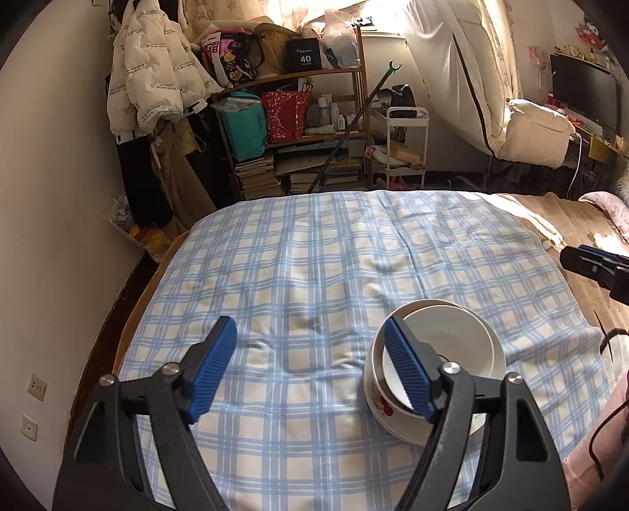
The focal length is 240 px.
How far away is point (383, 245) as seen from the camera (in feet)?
1.424

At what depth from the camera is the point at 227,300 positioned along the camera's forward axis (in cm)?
38.3

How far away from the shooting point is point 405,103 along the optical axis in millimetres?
779

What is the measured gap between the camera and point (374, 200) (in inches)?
21.90

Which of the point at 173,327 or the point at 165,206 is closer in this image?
the point at 173,327

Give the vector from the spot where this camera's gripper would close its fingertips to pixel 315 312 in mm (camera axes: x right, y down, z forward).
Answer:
(7, 48, 218)

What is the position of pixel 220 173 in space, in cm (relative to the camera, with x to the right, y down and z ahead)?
(-46.8, -42.7, 114.8)

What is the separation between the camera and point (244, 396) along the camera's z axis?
0.860ft

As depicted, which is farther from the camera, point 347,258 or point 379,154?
point 379,154

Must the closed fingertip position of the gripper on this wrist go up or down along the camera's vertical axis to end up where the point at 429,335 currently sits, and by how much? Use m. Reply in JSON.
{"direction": "down", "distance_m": 0.051}

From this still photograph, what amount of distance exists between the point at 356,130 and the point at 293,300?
98.4 centimetres

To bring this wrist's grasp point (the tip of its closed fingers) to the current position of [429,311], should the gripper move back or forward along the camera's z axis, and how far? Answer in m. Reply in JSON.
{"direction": "forward", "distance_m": 0.098}

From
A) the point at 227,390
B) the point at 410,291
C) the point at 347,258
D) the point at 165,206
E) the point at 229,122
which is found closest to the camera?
the point at 227,390

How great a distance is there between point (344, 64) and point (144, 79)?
0.810 m

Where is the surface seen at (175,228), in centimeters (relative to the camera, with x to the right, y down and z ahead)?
(-66.6, -13.6, 105.7)

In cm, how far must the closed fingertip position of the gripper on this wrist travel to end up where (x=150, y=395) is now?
9.2

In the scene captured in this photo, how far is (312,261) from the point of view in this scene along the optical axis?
424mm

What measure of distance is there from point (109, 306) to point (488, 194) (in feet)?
6.858

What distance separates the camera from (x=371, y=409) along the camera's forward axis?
0.224 metres

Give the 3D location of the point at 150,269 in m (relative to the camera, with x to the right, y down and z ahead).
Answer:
(-0.907, 0.079, 1.154)

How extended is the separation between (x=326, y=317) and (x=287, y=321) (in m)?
0.055

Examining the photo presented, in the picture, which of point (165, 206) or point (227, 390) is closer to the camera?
point (227, 390)

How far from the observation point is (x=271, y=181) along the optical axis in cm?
115.3

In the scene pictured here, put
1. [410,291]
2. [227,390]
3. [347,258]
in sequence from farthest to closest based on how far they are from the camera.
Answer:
[347,258] → [410,291] → [227,390]

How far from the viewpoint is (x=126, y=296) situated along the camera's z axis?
0.975 metres

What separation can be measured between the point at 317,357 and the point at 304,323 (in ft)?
0.185

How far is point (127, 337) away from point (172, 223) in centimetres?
72.2
